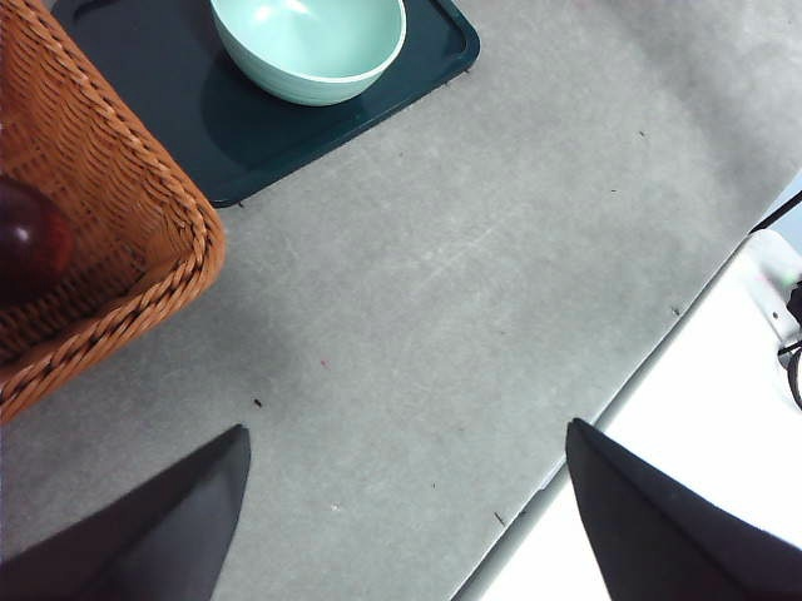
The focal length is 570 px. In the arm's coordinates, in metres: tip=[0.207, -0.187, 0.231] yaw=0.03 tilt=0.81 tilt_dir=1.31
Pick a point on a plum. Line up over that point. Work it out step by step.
Plum: at (26, 241)
Going straight down, the gripper lands at: (303, 507)
Gap right in the picture ~ -0.133 m
Gap up in the picture ~ 0.102 m
Picture right, in the arm's axes = (cos(yaw), sin(yaw)) = (cos(0.03), sin(0.03)) = (1.000, 0.030)
Picture up, in the arm's axes = (-sin(yaw), cos(yaw)) = (-0.030, 1.000)
Move = gap right * picture right + gap up * picture up = -0.133 * (1.000, 0.030) + 0.102 * (-0.030, 1.000) = (-0.136, 0.098) m
Goal = tip + move = (0.207, -0.187) + (-0.136, 0.098) = (0.071, -0.089) m
Length of the move = sqrt((-0.136)**2 + 0.098**2) = 0.168 m
Lined up before moving (within 0.02 m)? 0.168 >= 0.02, so no
